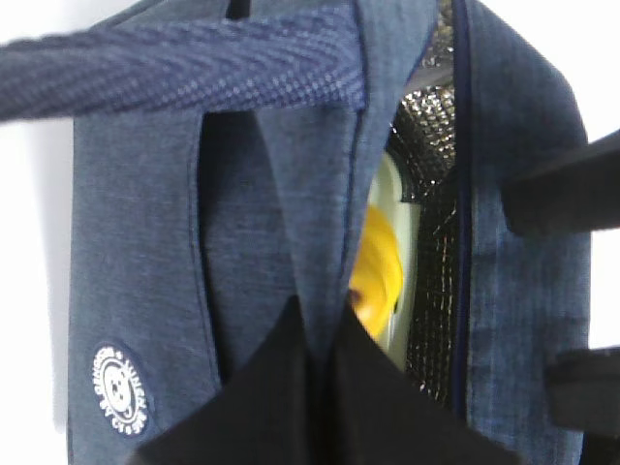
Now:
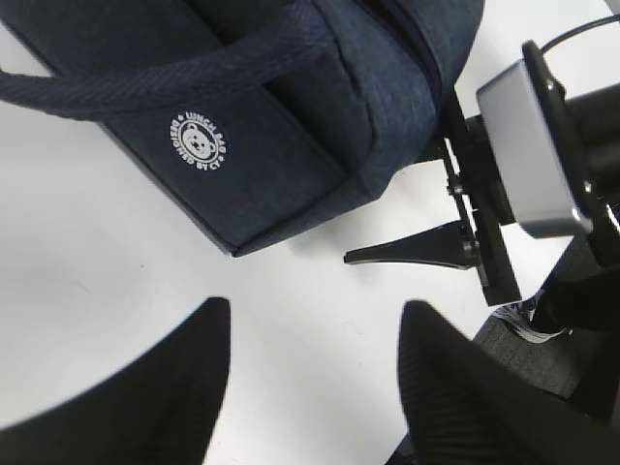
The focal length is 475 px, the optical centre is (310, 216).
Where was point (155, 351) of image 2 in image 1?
on the gripper
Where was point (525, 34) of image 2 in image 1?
out of view
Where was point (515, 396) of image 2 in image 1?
on the gripper
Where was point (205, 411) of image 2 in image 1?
on the gripper
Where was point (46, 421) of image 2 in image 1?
on the gripper
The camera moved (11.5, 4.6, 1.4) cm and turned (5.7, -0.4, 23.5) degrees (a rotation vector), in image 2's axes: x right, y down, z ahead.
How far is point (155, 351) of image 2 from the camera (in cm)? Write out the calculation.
Match in image 1: it moves with the camera, so can't triangulate
Depth ~ 8.7 cm
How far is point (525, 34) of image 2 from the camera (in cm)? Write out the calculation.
Match in image 1: out of view, so can't triangulate
Depth ~ 52.4 cm
